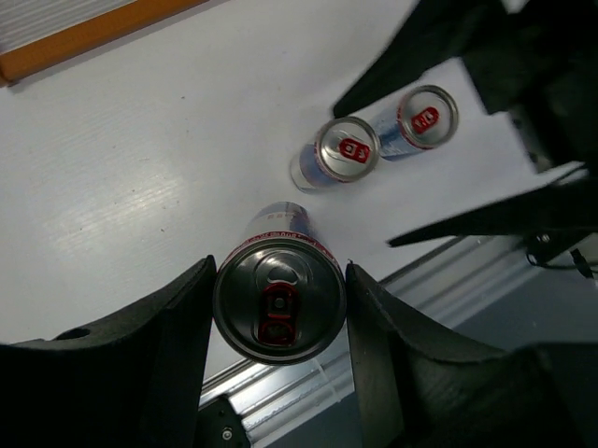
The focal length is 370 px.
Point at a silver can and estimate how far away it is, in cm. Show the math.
Position in the image: (422, 123)
Opposite edges: (406, 94), (425, 150)
Size in the image = √((425 - 406)² + (150 - 94)²) = 59 px
Actual size ≈ 4.7 cm
Distance = focal length · actual size / size in the image = 370 · 4.7 / 59 = 29.5 cm
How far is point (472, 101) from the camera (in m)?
0.45
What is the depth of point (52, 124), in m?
0.36
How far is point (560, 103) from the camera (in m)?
0.14
